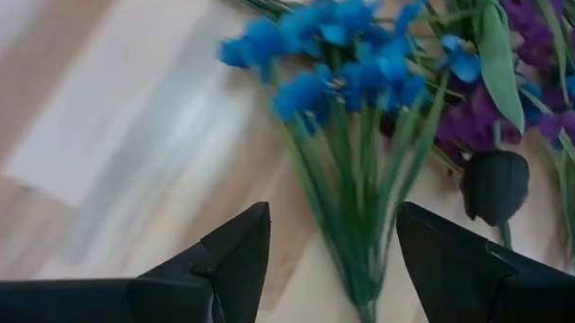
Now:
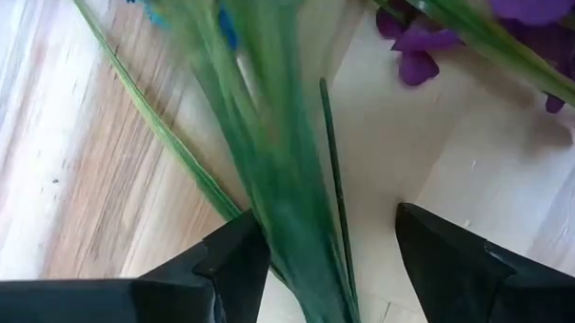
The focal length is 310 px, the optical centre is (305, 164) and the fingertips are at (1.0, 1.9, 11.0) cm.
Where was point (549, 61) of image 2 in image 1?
[446, 155]
